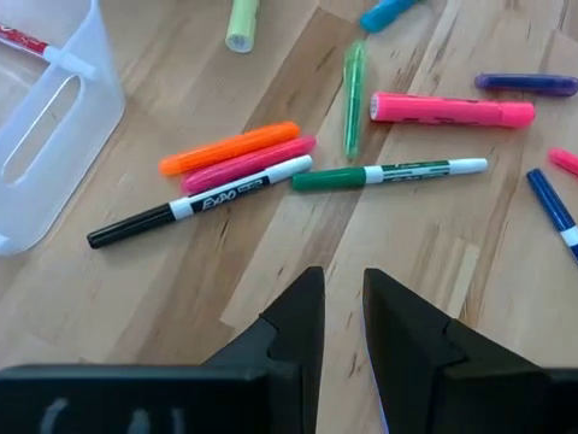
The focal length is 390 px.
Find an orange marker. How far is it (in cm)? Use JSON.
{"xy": [278, 133], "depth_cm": 24.8}
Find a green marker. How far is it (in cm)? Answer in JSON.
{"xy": [353, 176], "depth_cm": 24.8}
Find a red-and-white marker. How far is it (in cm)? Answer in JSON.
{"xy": [21, 37], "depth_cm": 23.3}
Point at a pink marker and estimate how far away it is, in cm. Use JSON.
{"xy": [396, 107], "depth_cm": 26.0}
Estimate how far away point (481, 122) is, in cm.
27.6
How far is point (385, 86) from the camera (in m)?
0.281
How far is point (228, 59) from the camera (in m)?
0.265
